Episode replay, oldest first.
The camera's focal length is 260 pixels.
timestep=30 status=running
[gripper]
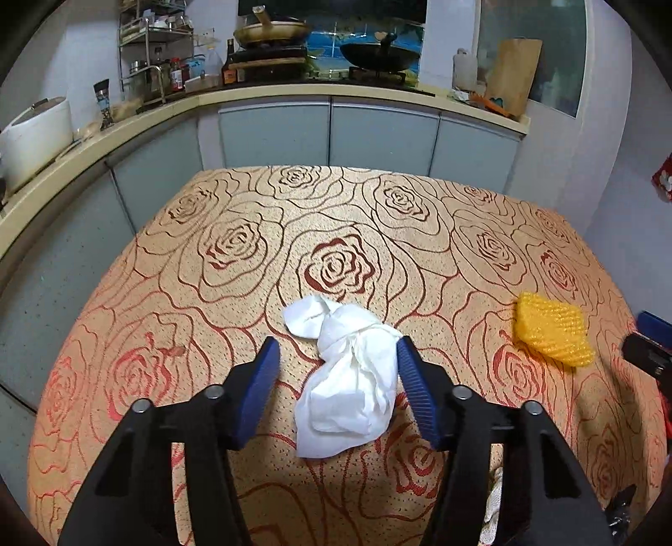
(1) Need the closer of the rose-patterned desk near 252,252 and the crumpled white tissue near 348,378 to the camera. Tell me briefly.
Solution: The crumpled white tissue is nearer.
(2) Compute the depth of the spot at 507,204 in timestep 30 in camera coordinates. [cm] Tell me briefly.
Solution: It's 31.9 centimetres away.
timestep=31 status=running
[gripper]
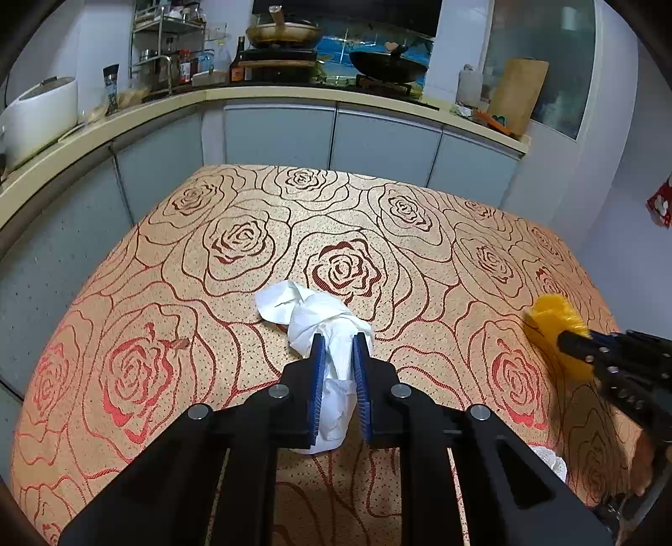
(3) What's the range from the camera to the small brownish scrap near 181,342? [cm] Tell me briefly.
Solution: I'd say 14.1 centimetres.
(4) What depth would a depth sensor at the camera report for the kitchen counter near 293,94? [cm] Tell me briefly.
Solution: Approximately 63.3 centimetres.
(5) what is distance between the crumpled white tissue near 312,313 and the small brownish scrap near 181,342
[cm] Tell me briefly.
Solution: About 9.0 centimetres apart.
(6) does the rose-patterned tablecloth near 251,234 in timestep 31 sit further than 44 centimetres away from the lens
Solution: no
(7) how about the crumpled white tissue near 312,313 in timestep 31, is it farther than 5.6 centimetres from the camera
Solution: yes
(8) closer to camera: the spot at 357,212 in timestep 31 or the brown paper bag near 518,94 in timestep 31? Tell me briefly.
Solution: I'd say the spot at 357,212 in timestep 31.
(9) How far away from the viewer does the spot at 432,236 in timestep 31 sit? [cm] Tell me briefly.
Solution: Roughly 26.5 centimetres.
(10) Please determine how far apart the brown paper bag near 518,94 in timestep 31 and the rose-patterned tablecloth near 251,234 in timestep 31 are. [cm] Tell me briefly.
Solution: About 116.5 centimetres apart.
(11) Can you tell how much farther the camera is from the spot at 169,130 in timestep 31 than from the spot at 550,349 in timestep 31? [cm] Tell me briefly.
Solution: Around 32.4 centimetres deeper.
